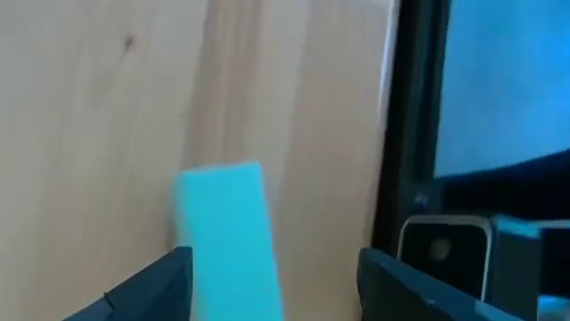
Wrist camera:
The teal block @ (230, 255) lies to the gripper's left.
